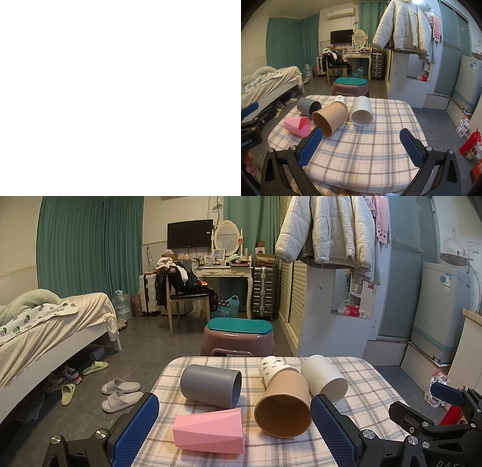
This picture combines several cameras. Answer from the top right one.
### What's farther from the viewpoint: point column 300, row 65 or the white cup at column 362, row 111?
point column 300, row 65

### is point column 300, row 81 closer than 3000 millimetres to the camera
Yes

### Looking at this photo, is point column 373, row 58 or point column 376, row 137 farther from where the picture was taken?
point column 373, row 58

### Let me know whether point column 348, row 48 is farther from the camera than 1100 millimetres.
Yes

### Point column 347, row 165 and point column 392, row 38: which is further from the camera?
point column 392, row 38

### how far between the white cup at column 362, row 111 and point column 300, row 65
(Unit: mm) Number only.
3974

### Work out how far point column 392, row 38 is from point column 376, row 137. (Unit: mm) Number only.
980

